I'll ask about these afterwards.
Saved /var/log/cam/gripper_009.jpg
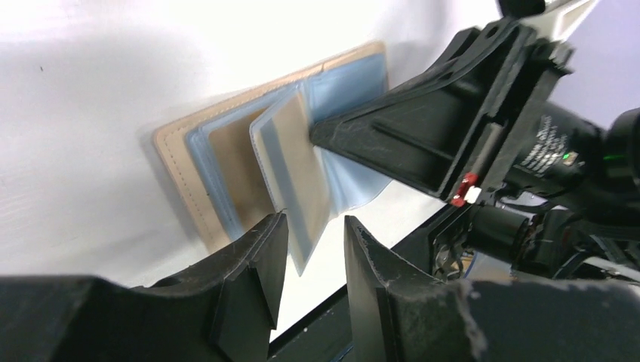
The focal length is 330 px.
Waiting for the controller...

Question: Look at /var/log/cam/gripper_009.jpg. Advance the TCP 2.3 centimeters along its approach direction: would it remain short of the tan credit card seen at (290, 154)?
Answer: yes

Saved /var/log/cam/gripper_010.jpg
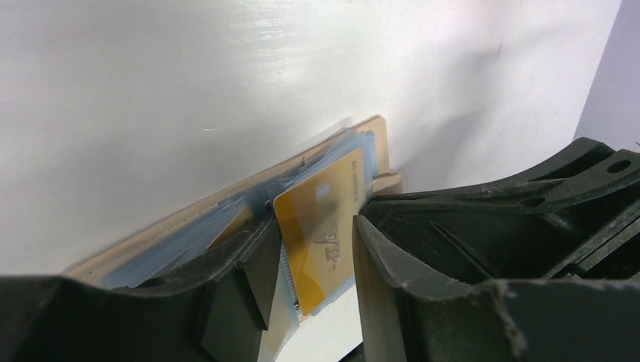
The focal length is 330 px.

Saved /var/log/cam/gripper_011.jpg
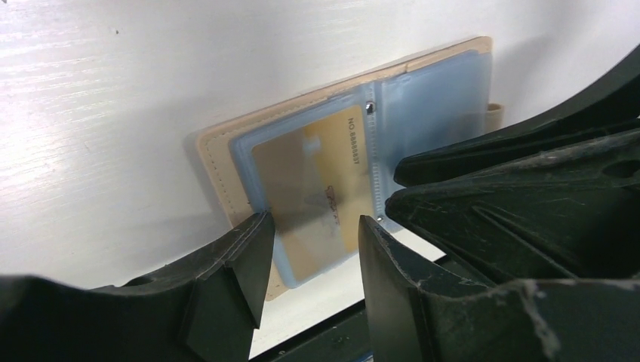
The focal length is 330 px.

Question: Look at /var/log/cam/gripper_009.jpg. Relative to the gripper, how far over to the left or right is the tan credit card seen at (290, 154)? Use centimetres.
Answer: 1.5 centimeters left

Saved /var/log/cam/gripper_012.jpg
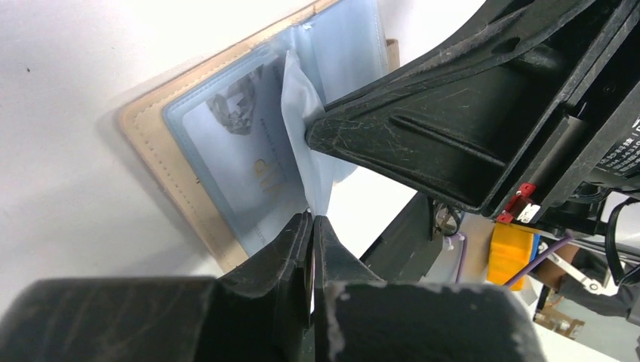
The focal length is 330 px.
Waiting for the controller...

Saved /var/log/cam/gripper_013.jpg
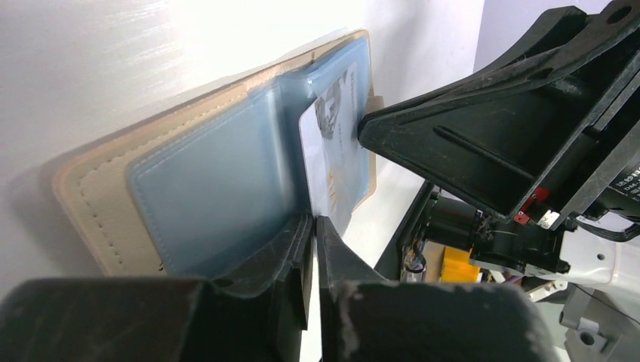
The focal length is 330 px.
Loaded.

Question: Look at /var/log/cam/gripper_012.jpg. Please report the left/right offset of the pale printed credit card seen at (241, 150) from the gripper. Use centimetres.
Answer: 3.2 centimeters left

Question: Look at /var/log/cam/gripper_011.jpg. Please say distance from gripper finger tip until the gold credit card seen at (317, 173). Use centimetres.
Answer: 2.2 centimeters

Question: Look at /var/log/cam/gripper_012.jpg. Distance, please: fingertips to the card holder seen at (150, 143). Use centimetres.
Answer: 7.3 centimeters

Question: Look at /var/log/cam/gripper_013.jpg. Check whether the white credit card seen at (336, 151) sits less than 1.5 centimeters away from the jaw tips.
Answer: no

